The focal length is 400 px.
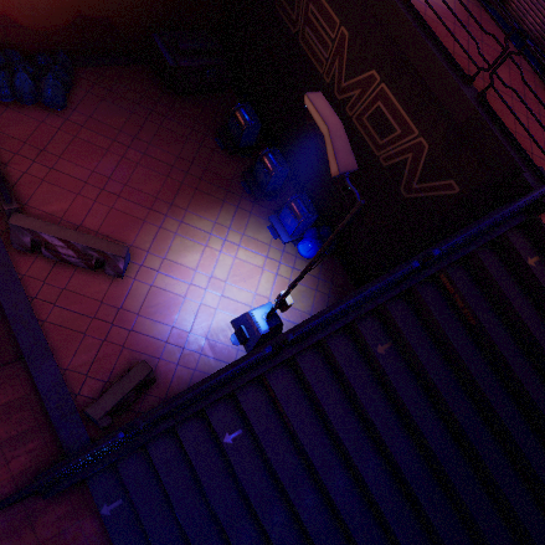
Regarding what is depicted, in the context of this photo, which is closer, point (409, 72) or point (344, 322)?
point (344, 322)

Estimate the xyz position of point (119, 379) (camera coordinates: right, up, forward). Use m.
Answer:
(-3.35, -2.40, 8.89)

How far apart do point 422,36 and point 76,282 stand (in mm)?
9708

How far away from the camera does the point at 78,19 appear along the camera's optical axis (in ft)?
41.0

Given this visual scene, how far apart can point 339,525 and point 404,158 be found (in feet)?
28.1

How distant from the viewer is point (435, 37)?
8.87 metres

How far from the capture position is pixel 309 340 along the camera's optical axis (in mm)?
7823

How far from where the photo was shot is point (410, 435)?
7.49 metres

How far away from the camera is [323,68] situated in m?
11.6

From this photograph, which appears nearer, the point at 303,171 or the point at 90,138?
the point at 90,138

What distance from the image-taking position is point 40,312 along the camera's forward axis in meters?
9.42

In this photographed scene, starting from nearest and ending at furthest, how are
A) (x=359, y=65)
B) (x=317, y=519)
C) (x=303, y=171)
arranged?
(x=317, y=519) → (x=359, y=65) → (x=303, y=171)

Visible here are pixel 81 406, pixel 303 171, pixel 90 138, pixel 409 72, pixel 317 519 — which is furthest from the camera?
pixel 303 171

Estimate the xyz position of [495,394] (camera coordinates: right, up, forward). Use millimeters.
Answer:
(4342, -2366, 7252)

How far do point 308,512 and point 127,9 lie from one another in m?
14.5

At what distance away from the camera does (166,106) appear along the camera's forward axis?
13.7m

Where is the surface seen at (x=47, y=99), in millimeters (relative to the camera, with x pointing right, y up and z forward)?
(-6141, 4694, 11847)

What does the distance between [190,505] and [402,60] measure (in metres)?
10.8

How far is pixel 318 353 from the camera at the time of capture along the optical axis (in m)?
8.12

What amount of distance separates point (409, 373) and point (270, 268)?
5.52 m

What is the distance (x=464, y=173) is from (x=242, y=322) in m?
6.36

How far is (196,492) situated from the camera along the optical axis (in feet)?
25.7

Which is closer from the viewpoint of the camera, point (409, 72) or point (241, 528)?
point (241, 528)
